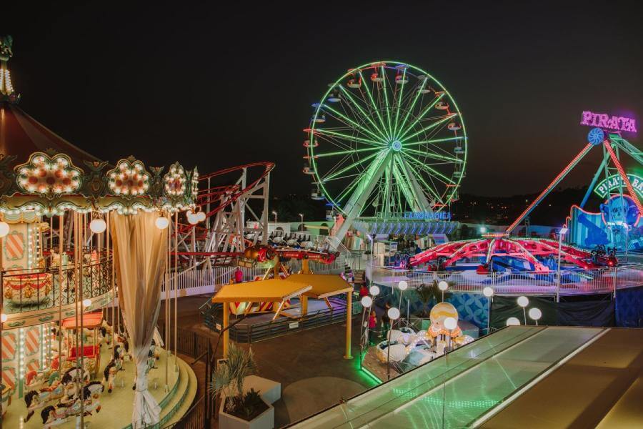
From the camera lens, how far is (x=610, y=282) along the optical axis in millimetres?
13750

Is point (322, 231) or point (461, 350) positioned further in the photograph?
point (322, 231)

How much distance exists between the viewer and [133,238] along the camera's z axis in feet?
22.1

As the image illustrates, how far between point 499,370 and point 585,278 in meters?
13.4

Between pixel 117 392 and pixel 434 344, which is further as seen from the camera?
pixel 434 344

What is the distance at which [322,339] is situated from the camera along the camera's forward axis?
1173 centimetres

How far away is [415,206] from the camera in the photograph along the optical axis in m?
29.6

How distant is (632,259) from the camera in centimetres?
1830

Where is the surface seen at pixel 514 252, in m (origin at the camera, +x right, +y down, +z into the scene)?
(7.88, 1.56, 16.19)

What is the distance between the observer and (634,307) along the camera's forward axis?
44.1ft

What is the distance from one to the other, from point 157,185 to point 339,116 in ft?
62.6

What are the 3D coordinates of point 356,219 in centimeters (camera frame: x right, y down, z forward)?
(256, 39, 2870)

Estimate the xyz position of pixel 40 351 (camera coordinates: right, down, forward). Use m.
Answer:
(-5.51, 2.68, 7.78)

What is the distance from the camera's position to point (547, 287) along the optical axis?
13.6 m

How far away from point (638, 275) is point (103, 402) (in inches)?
679

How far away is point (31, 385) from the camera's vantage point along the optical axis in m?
7.38

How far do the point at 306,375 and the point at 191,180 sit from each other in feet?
16.7

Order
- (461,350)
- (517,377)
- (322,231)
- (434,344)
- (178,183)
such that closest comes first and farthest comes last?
(517,377)
(461,350)
(178,183)
(434,344)
(322,231)

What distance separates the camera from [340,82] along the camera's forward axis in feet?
79.7

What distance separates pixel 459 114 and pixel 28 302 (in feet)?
79.8

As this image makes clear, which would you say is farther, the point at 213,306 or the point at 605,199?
the point at 605,199

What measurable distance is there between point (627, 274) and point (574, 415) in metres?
16.1

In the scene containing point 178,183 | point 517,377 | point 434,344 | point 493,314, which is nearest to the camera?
point 517,377
